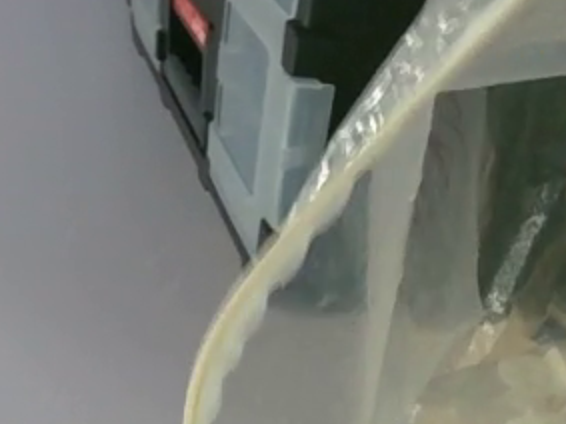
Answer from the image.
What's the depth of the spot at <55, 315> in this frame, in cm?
67.9 centimeters.

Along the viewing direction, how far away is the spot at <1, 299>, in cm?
66.8 centimeters.

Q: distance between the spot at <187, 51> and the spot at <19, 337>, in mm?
270 millimeters.

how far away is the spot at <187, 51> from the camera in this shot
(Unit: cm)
56.6 centimeters.

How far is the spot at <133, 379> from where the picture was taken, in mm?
691 millimeters.

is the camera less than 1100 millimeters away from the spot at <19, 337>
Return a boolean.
True

